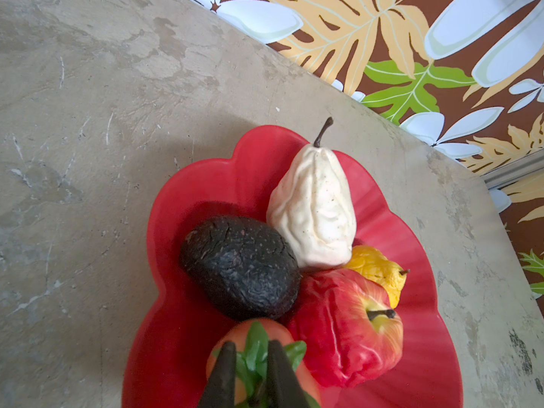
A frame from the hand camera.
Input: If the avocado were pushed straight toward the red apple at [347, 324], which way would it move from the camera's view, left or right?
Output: right
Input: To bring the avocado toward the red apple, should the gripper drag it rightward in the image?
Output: yes
